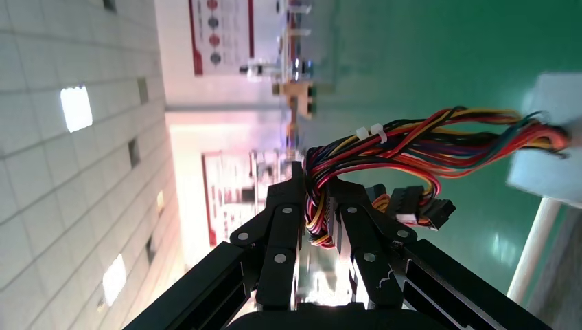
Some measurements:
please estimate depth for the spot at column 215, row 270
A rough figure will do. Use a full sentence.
The spot at column 215, row 270 sits 93 millimeters from the camera.
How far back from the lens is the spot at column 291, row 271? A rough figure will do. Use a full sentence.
The depth of the spot at column 291, row 271 is 91 millimeters.
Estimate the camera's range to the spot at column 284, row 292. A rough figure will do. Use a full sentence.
The spot at column 284, row 292 sits 83 millimeters from the camera.
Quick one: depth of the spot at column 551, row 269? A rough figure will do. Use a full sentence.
The z-distance from the camera to the spot at column 551, row 269 is 614 millimeters.
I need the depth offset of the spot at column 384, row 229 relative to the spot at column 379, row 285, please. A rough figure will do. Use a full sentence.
Subtracting the depth of the spot at column 379, row 285 from that of the spot at column 384, row 229 gives 30 millimeters.
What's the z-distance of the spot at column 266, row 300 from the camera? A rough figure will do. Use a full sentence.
The spot at column 266, row 300 has a depth from the camera of 81 millimeters.
